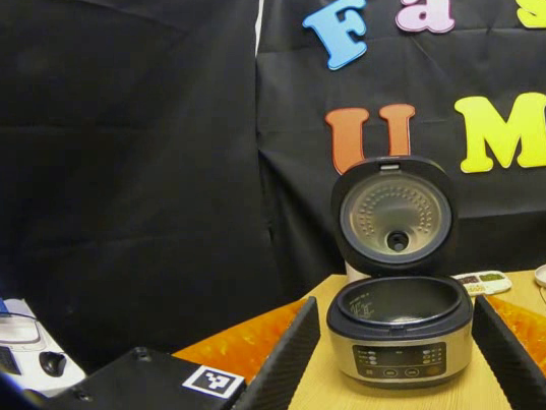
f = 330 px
* **rice cooker in view:** true
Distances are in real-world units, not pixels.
* **the spot at pixel (367,257) / the spot at pixel (269,37) distance:** 104.3 centimeters
